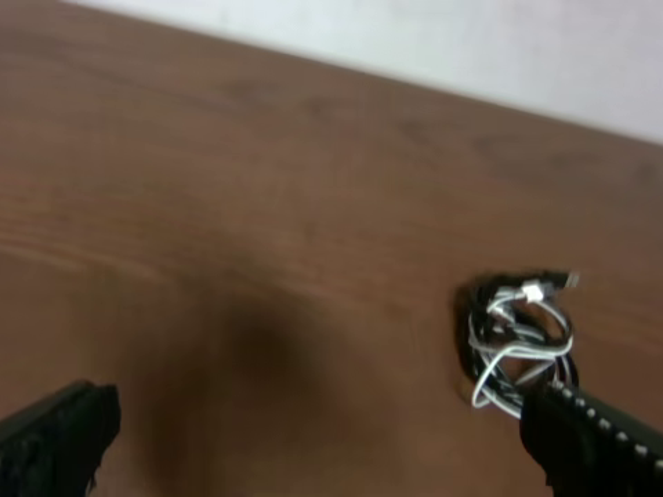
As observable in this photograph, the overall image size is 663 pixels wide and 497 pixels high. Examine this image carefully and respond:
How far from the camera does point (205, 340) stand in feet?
1.005

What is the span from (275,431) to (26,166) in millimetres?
287

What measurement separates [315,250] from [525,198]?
260 millimetres

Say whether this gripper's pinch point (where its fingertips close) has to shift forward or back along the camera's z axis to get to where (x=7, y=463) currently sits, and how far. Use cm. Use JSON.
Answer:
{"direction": "back", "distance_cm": 2.9}

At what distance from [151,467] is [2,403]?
0.094 meters

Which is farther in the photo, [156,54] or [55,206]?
[156,54]

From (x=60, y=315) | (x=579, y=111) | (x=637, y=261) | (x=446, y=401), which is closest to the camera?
(x=60, y=315)

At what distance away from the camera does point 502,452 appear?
31.3 centimetres

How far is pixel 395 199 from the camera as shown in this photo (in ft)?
1.441

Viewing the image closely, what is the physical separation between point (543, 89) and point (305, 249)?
16.05 inches

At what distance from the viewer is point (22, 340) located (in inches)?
10.84

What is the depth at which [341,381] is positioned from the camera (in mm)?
314

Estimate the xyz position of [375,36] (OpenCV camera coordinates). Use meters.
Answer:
(0.050, -0.246, 0.520)

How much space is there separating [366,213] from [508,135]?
25.8 cm

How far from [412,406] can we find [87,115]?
0.374 metres

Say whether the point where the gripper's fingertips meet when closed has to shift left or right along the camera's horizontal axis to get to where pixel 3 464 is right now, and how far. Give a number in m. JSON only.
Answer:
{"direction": "left", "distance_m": 0.046}

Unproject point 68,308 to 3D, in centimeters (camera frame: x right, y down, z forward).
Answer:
(-17.6, 4.0, 29.5)

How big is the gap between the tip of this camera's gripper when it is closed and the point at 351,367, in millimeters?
233

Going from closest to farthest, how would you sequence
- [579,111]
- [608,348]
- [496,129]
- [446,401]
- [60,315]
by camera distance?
[60,315] → [446,401] → [608,348] → [496,129] → [579,111]

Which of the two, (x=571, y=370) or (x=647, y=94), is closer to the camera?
(x=571, y=370)

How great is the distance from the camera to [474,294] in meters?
0.361

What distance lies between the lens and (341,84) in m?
0.529

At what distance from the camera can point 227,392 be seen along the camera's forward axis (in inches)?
11.39

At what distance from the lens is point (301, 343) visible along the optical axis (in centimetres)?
32.4

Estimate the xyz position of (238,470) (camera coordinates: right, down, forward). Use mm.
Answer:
(-56, 132, 264)

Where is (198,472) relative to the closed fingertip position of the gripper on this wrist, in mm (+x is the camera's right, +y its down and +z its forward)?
(-75, 97, 163)

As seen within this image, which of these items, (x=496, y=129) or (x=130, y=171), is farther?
(x=496, y=129)
